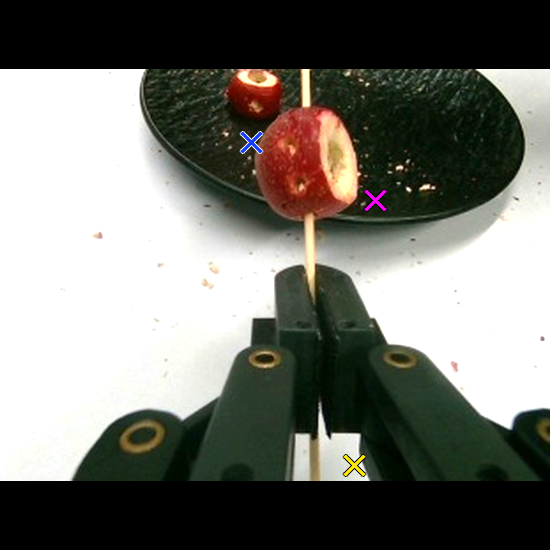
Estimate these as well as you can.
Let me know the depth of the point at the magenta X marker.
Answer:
171 mm
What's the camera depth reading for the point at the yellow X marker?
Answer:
120 mm
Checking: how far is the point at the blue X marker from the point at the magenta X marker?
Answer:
72 mm
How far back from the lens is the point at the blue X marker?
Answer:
198 mm
